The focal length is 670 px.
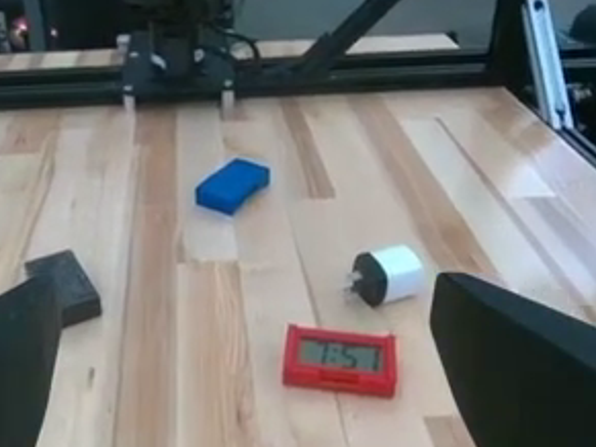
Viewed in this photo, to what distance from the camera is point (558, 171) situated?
618 mm

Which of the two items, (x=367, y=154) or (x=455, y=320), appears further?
(x=367, y=154)

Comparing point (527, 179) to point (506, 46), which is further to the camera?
point (506, 46)

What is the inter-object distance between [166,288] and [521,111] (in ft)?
1.467

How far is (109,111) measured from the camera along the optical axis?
2.305 feet

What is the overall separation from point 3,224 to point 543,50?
55.5 centimetres

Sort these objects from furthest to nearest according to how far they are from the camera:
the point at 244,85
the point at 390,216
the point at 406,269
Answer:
the point at 244,85
the point at 390,216
the point at 406,269

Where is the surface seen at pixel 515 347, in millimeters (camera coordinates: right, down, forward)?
(27, 16, 90)

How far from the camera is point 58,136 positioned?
2.119ft

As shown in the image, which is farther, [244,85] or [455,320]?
[244,85]

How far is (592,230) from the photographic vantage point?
0.541 m

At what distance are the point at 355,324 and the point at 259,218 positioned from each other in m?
0.138

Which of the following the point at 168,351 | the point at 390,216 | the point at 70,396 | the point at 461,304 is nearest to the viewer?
the point at 461,304

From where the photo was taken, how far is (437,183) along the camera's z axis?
0.594 metres

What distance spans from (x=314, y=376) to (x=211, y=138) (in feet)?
1.094

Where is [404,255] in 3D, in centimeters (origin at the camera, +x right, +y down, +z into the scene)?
(6.7, 2.0, 45.1)

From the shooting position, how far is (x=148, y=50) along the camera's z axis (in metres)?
0.762

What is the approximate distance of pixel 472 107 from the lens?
2.407 feet

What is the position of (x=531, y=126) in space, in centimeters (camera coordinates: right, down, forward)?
(22.8, -9.8, 69.6)

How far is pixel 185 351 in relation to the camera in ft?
1.341

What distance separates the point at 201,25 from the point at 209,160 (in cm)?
16.9

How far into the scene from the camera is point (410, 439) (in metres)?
0.367

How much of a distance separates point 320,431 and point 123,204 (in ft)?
0.889
